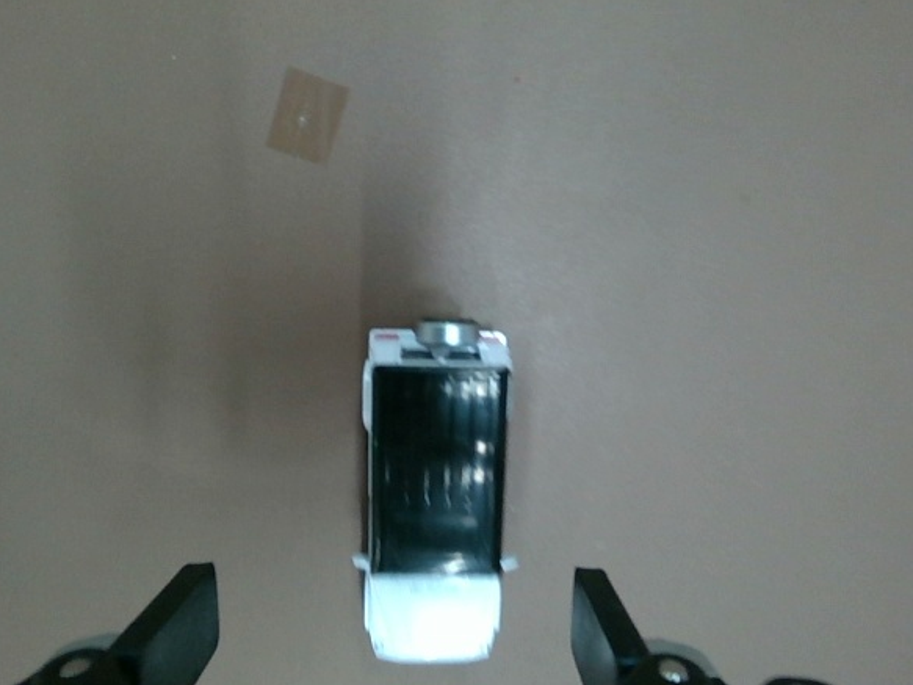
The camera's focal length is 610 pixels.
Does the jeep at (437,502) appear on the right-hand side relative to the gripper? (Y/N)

Y.

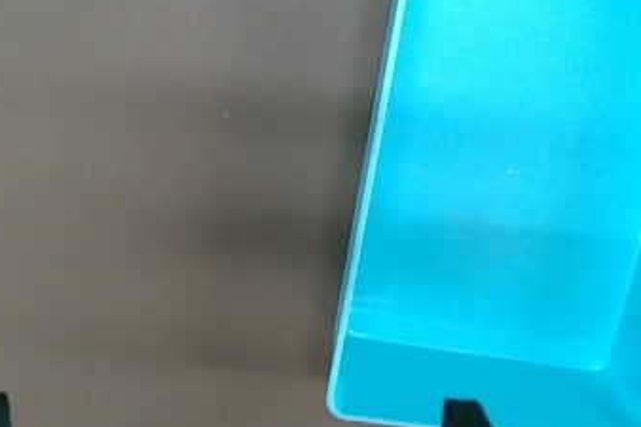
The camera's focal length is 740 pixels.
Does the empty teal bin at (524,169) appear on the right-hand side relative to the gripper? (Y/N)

Y.

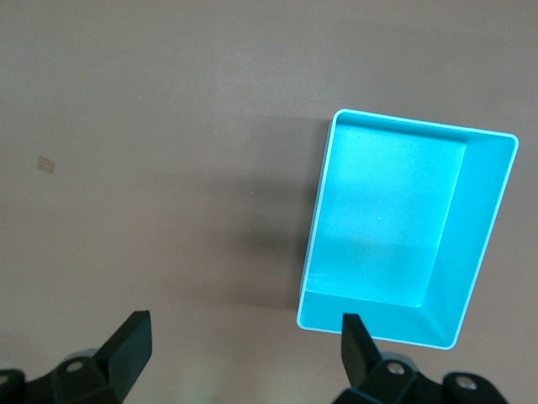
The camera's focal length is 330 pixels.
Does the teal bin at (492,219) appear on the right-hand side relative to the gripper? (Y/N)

Y.

